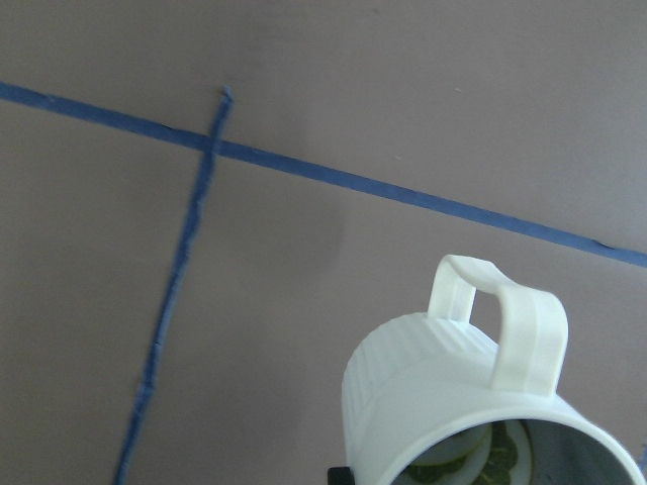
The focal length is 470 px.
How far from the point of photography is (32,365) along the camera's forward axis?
28.3cm

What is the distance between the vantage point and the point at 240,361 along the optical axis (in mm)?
307

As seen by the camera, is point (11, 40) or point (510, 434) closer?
point (510, 434)

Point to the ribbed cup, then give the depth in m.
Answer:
(436, 389), 0.137 m

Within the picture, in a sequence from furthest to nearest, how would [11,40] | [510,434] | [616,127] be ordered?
[616,127] → [11,40] → [510,434]

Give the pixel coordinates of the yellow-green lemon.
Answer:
(476, 461)

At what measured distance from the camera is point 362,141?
307 mm

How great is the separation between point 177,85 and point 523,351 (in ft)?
0.791

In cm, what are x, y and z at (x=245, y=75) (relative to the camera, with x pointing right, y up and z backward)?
(-4.8, 10.4, -28.8)

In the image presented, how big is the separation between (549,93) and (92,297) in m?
0.331

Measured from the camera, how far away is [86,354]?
288 millimetres

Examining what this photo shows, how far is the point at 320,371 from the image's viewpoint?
31.9 centimetres

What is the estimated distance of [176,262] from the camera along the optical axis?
0.292 metres

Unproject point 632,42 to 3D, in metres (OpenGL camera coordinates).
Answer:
(0.222, 0.146, -0.336)

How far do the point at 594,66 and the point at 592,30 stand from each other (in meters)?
0.024

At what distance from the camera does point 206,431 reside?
308 mm

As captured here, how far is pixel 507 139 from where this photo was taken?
0.326m

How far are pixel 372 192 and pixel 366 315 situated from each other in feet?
0.275

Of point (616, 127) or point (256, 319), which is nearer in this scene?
point (256, 319)
